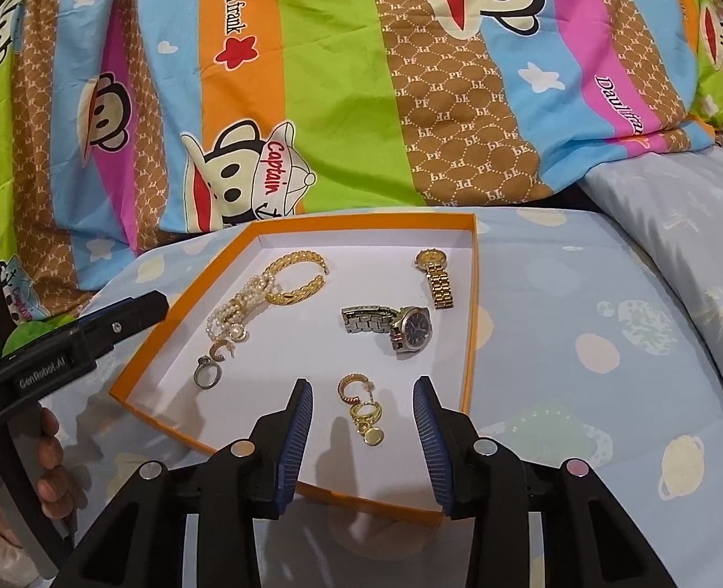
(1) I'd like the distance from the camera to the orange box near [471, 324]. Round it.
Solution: 17 cm
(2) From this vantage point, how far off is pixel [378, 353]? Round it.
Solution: 18 cm
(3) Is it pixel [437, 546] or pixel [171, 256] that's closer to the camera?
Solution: Pixel [437, 546]
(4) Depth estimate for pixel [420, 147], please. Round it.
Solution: 35 cm
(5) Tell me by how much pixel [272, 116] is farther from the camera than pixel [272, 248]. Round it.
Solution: 8 cm
